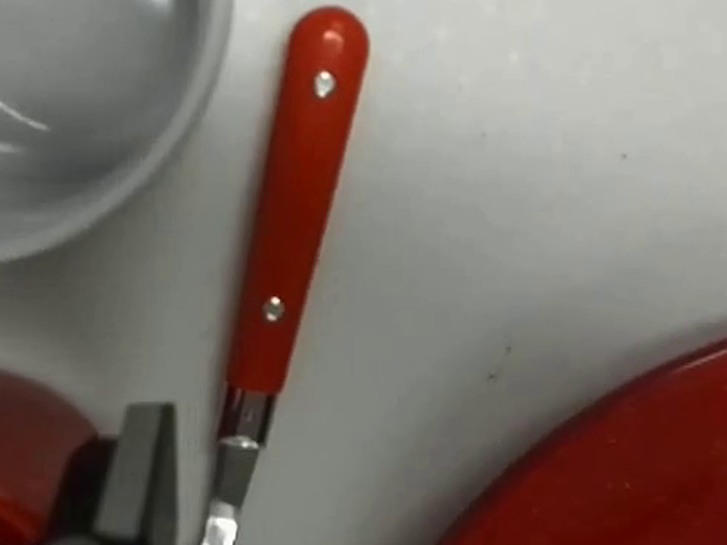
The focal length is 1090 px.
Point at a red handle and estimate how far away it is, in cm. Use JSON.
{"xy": [323, 76], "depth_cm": 23.7}
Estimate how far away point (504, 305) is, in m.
0.257
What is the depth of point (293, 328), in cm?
25.0
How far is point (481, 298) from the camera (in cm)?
25.7
